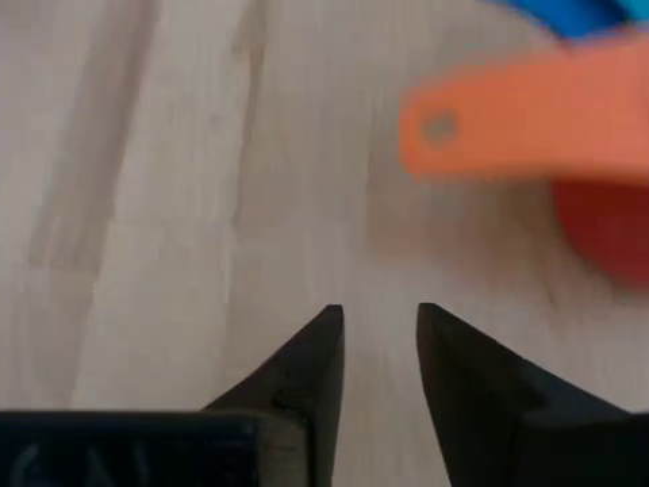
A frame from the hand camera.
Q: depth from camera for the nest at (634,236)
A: Around 12.5 cm.
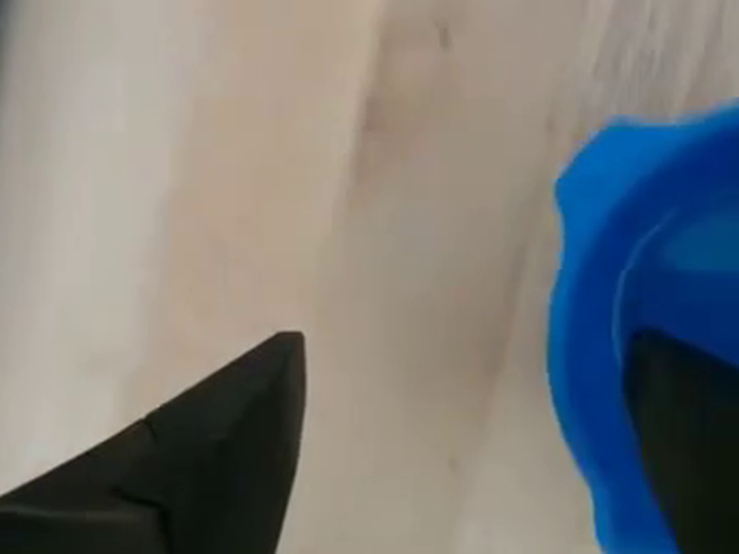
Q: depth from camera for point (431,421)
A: Around 16.6 cm.
